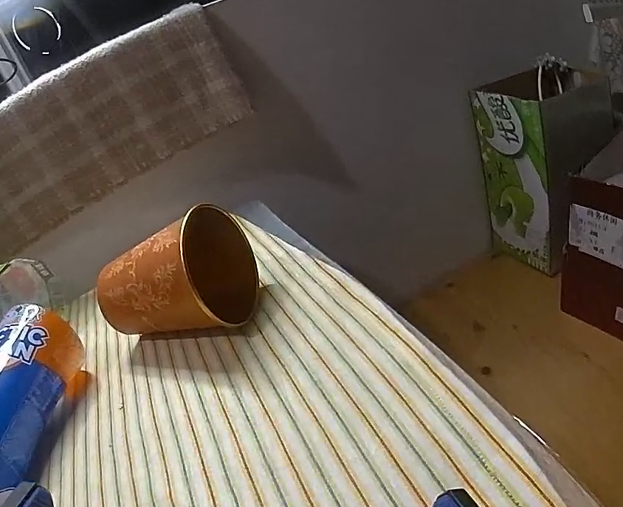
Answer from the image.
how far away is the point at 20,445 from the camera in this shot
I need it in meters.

0.192 meters

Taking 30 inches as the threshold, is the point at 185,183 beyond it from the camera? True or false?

false

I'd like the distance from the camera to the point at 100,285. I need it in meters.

0.264 meters

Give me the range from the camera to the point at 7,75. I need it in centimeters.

87.7 centimeters

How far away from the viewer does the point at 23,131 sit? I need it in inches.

13.2 inches

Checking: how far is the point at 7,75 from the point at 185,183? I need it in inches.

33.3 inches

